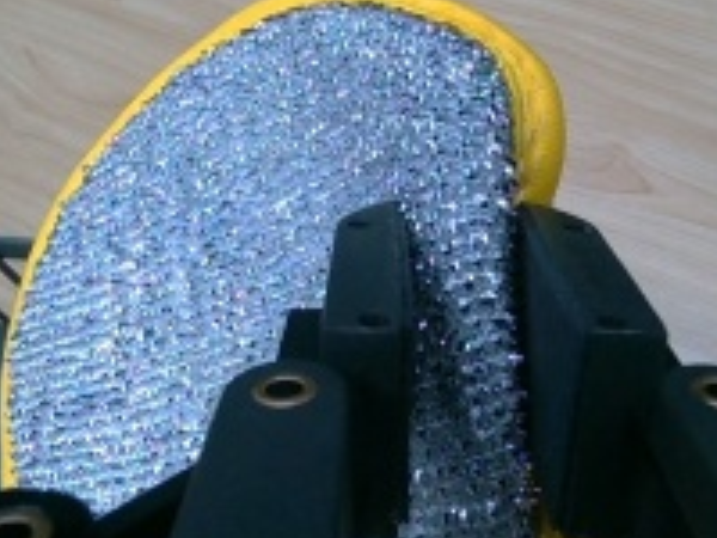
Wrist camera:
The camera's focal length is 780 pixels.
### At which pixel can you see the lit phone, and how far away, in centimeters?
Not in the image.

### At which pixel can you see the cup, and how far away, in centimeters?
Not in frame.

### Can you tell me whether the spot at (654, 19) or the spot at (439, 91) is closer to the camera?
The spot at (439, 91).

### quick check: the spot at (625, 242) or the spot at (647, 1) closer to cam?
The spot at (625, 242).

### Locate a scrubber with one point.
(267, 227)

